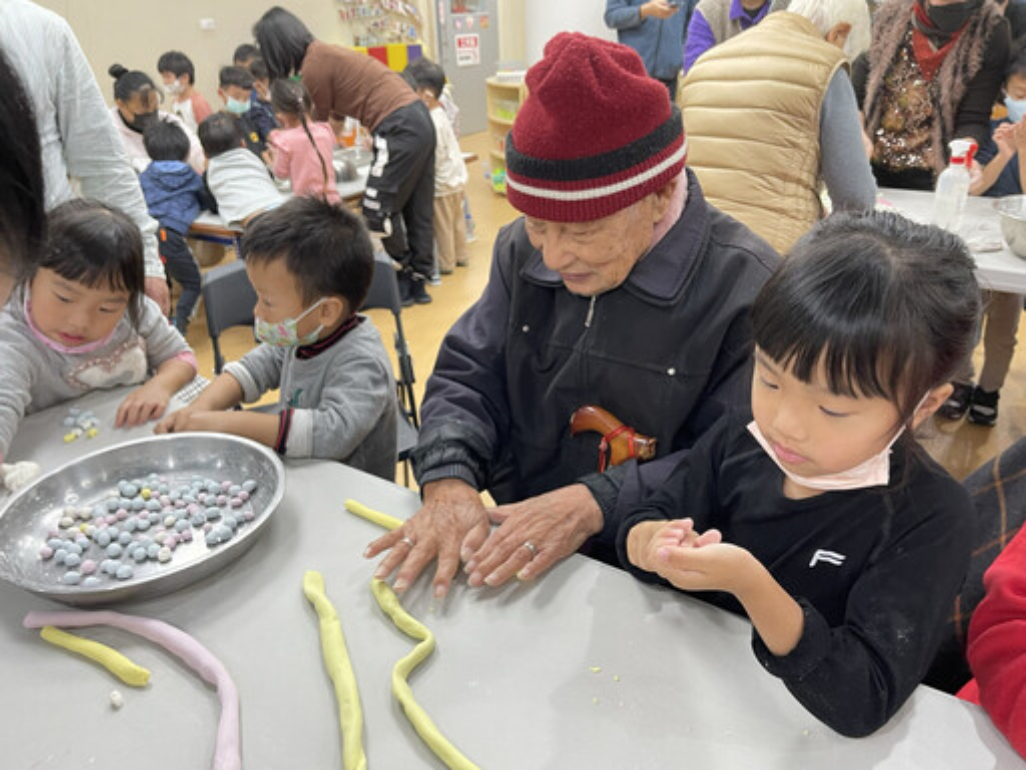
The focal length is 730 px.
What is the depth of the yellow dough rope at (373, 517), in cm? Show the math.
Edges: (344, 503), (400, 526)
Real span ≈ 10.6 cm
Apparent span = √((400 - 344)² + (526 - 503)²) = 61 px
Distance = focal length × real span / apparent span = 730 × 10.6 / 61 = 126.9 cm
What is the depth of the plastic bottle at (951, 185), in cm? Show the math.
Edges: (964, 138), (942, 228)
Real span ≈ 29.9 cm
Apparent span = √((964 - 942)² + (228 - 138)²) = 93 px
Distance = focal length × real span / apparent span = 730 × 29.9 / 93 = 234.7 cm
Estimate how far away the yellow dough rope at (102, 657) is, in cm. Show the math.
Edges: (43, 627), (148, 684)
Real span ≈ 16.5 cm
Apparent span = √((148 - 43)² + (684 - 627)²) = 119 px
Distance = focal length × real span / apparent span = 730 × 16.5 / 119 = 101.2 cm
